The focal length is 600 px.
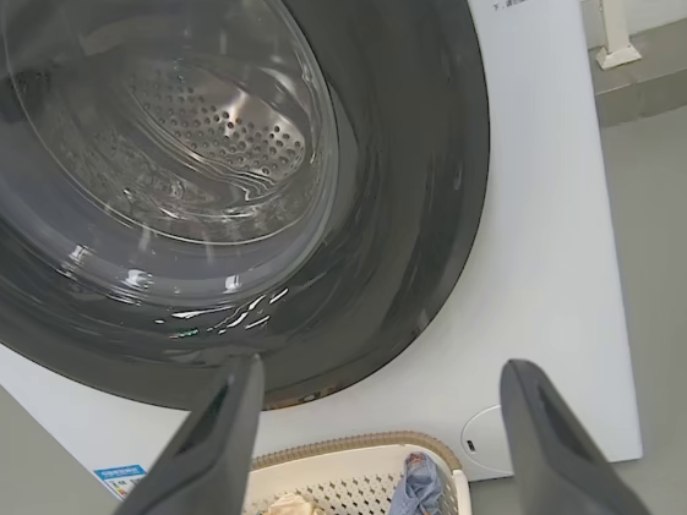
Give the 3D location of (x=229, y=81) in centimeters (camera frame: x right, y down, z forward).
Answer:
(-8.1, -12.5, 44.0)

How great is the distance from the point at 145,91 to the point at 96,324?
0.628 ft

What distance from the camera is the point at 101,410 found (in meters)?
0.608

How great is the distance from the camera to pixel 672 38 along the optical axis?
1.189 m

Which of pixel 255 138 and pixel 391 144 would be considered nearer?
pixel 391 144

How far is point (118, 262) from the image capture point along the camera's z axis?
523 millimetres

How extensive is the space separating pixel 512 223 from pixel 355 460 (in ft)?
0.914

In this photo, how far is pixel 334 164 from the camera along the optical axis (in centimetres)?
42.1

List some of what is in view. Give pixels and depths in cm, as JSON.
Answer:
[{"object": "door", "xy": [425, 82], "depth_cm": 33.5}]

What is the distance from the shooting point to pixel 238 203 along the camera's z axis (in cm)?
49.9

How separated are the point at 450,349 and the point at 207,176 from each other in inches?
9.55

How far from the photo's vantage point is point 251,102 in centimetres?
44.9

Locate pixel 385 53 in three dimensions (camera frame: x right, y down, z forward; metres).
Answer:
(0.023, -0.111, 0.336)

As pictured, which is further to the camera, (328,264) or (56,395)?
(56,395)

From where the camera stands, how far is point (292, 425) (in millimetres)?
585

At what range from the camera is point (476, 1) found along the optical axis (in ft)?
1.137

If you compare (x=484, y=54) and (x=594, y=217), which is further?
(x=594, y=217)

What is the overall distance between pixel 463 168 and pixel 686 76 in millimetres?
952
